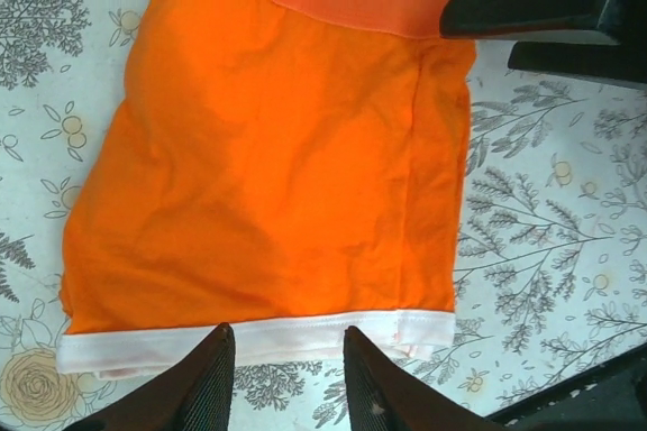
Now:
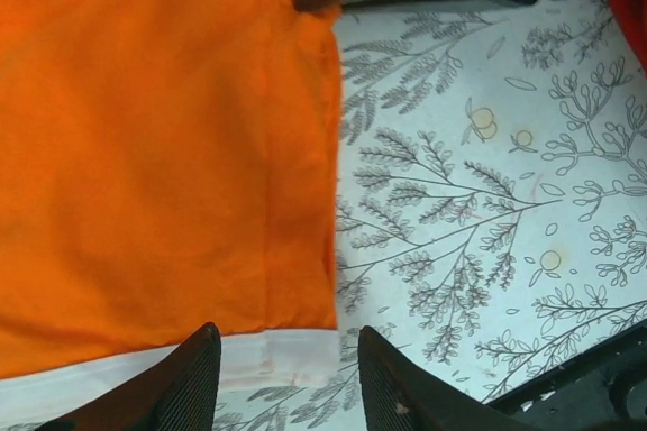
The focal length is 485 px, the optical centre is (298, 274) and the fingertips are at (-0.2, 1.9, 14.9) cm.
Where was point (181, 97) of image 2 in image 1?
[347, 121]
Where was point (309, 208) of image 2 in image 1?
[439, 217]
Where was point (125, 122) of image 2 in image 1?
[304, 135]
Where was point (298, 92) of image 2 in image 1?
[436, 127]
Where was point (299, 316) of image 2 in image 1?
[424, 301]
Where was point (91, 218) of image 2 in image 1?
[273, 206]
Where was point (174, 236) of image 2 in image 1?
[332, 229]
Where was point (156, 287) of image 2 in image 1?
[315, 267]
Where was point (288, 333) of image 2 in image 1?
[415, 313]
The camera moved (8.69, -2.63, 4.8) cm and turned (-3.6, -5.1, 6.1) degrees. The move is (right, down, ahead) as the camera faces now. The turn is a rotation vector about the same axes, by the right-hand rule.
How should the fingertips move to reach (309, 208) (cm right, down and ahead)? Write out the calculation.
In image 1: (439, 217)
Lens distortion: small
Without the rotation = (439, 217) rotated by (3.6, 5.1, -6.1) degrees = (480, 166)
Parallax in x = 480 - 309 = 171 px
Pixels from centre = 480 - 298 = 182 px
Depth = (focal length · move right - pixels from centre · move ahead) / parallax = (485 · 8.69 - 182 · 4.8) / 171 = (4214.65 - 873.6) / 171 = 3341.05 / 171 = 19.5 cm
Right of the camera = (x - centre x) · depth / focal length = (309 - 298) · 19.5 / 485 = 0.4 cm
Down from the camera = (y - centre y) · depth / focal length = (208 - 274) · 19.5 / 485 = -2.7 cm
From the fingertips = (right, down, depth) - fingertips = (0.4, -2.7, 19.5) - (-0.2, 1.9, 14.9) = (0.6, -4.6, 4.6) cm
If I closed now, would that point be between the fingertips? no
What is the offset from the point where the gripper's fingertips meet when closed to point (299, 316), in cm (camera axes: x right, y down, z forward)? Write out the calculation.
In image 1: (424, 301)
Lens distortion: small
Without the rotation = (424, 301) rotated by (3.6, 5.1, -6.1) degrees = (472, 255)
Parallax in x = 472 - 299 = 173 px
Pixels from centre = 472 - 298 = 174 px
Depth = (focal length · move right - pixels from centre · move ahead) / parallax = (485 · 8.69 - 174 · 4.8) / 173 = (4214.65 - 835.2) / 173 = 3379.45 / 173 = 19.5 cm
Right of the camera = (x - centre x) · depth / focal length = (299 - 298) · 19.5 / 485 = 0.0 cm
Down from the camera = (y - centre y) · depth / focal length = (316 - 274) · 19.5 / 485 = 1.7 cm
From the fingertips = (right, down, depth) - fingertips = (0.0, 1.7, 19.5) - (-0.2, 1.9, 14.9) = (0.2, -0.2, 4.6) cm
If I closed now, would that point be between the fingertips? no
